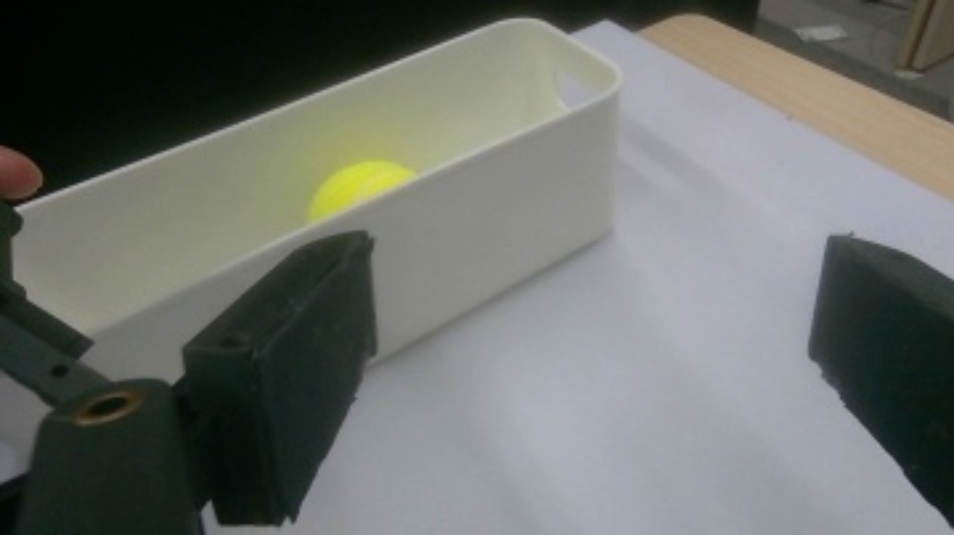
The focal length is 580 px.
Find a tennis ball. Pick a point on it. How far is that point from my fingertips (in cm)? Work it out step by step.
Where the fingertips would meet: at (585, 255), depth ~ 11.2 cm
Tennis ball: at (367, 178), depth ~ 27.6 cm
Ahead = object depth - fingertip depth = 27.6 - 11.2 = 16.4 cm
Right of the fingertips ~ -9.1 cm
Down from the fingertips ~ -2.7 cm
Distance = sqrt(ahead**2 + right**2 + down**2) = sqrt(16.4**2 + (-9.1)**2 + (-2.7)**2) = 18.9 cm
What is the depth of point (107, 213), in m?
0.253
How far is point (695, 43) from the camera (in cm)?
51.2
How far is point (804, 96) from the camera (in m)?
0.438
